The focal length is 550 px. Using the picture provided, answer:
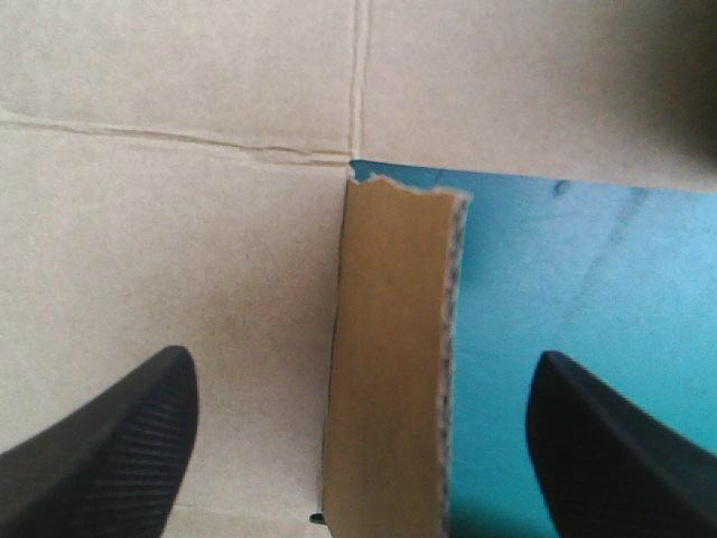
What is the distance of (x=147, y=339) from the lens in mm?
162

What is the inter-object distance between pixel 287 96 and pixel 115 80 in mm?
42

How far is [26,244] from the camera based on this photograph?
0.500ft

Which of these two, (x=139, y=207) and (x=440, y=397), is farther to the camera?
(x=139, y=207)

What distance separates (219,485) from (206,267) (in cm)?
7.5

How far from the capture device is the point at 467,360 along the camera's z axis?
0.166m

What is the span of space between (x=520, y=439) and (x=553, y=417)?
0.074m

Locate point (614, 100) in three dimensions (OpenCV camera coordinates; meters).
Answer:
(0.065, -0.036, 0.141)

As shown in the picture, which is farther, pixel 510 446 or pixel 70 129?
pixel 510 446

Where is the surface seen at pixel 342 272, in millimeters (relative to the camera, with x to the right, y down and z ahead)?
(-4, 8, 150)

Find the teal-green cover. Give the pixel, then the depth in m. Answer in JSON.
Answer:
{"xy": [560, 281], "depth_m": 0.157}

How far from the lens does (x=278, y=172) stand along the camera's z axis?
14.7cm

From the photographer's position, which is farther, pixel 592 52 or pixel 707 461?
pixel 592 52

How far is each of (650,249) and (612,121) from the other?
0.125ft

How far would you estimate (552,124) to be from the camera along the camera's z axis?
0.143 meters

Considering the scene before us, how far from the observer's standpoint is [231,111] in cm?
14.1

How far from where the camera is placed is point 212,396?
0.553 ft

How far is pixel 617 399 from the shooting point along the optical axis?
9.7 cm
